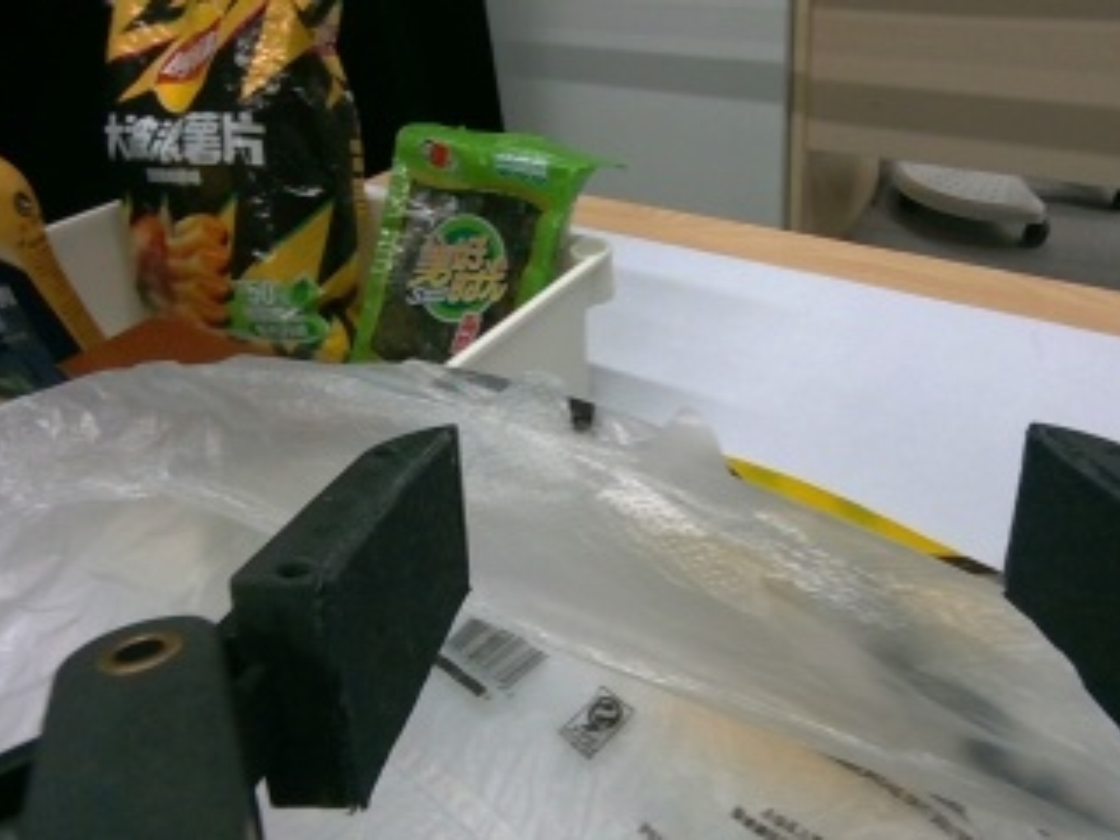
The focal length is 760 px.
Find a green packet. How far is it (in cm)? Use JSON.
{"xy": [488, 183], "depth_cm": 34.5}
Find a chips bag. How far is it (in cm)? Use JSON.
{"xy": [236, 134], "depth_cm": 35.0}
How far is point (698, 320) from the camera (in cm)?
44.3
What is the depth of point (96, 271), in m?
0.416
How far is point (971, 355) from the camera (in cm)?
40.0
